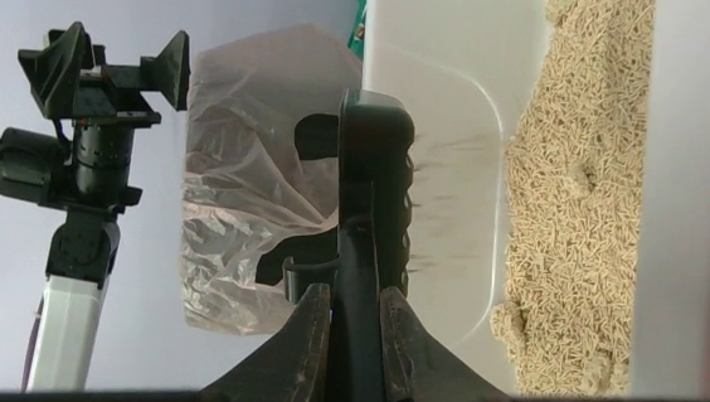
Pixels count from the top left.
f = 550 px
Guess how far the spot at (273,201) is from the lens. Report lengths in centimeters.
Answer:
Somewhere near 36.8 centimeters.
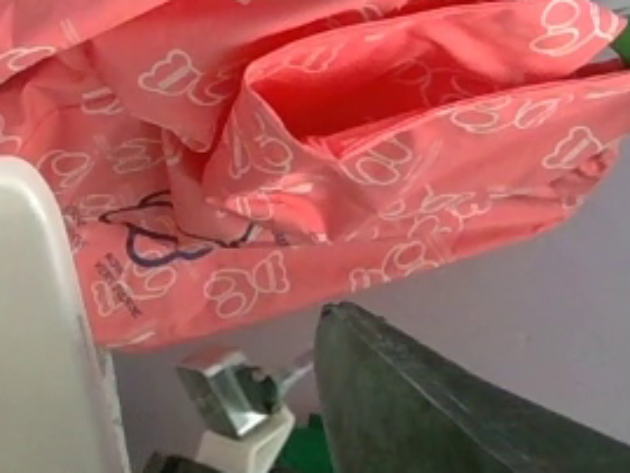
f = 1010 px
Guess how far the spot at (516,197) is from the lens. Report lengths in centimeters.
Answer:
Somewhere near 73.2 centimeters.
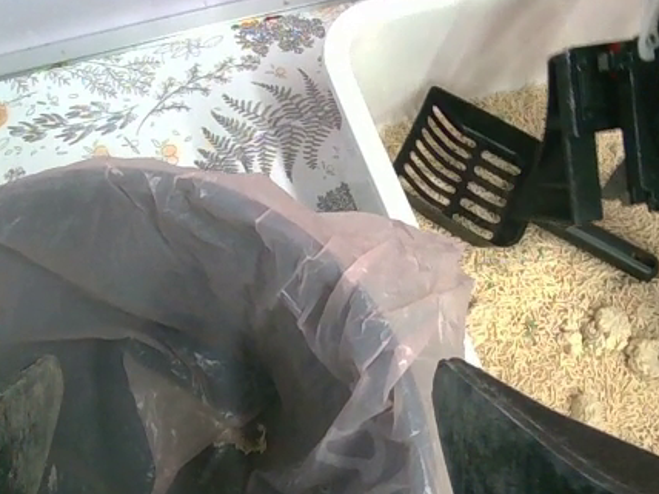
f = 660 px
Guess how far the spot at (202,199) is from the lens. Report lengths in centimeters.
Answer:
Somewhere near 25.3 centimeters.
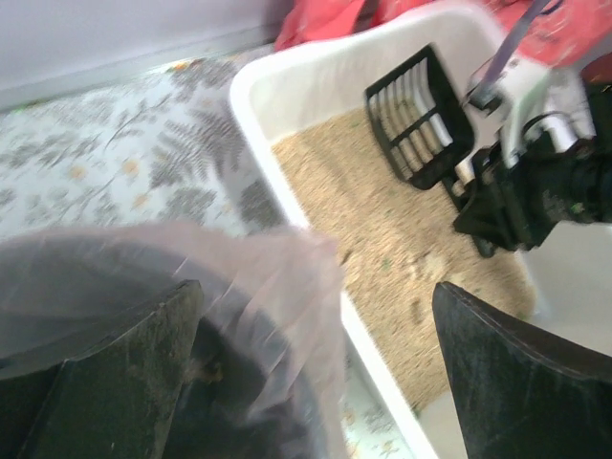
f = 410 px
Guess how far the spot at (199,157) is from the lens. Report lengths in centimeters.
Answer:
Somewhere near 50.5 centimeters.
